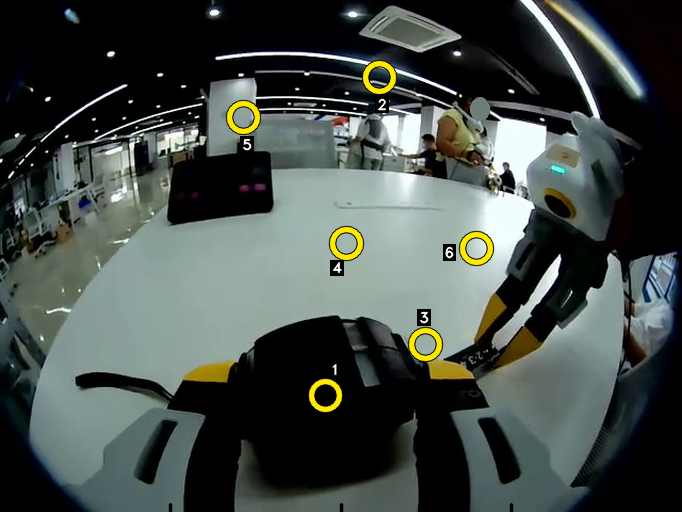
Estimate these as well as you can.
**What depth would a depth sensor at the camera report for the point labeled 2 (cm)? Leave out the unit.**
376.9

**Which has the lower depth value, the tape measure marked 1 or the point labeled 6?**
tape measure marked 1

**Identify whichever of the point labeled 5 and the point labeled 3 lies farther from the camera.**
point labeled 5

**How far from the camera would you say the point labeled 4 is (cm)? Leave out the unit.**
35.1

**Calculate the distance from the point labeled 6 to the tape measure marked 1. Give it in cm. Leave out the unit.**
42.4

